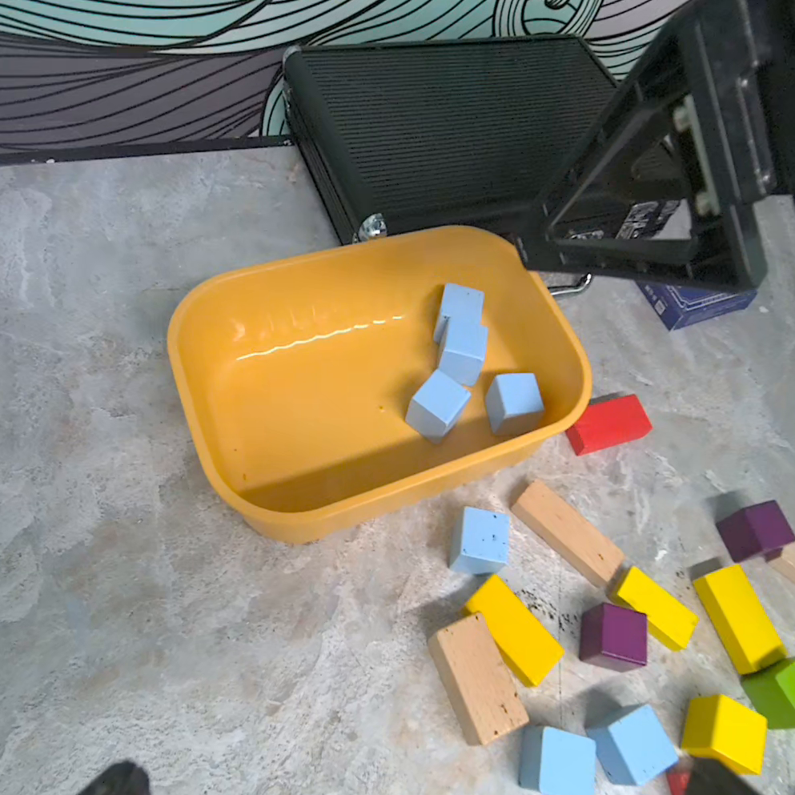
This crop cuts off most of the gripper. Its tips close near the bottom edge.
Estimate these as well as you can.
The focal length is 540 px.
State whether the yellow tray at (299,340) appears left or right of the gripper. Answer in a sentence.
That's left.

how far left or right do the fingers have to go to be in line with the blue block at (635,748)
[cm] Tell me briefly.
11.9 cm to the right.

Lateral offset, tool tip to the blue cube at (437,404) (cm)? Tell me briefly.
Estimate: 1.5 cm to the right.

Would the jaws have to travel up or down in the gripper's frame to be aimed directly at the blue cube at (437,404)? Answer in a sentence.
Go down.

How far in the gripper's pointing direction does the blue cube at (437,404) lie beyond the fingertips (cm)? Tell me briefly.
27.4 cm more.

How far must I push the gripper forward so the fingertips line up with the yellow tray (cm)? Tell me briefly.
32.6 cm forward.

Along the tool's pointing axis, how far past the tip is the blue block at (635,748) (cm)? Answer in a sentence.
I'd say 13.3 cm.

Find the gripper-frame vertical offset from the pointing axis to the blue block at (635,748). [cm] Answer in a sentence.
It's 16.8 cm down in the gripper's frame.

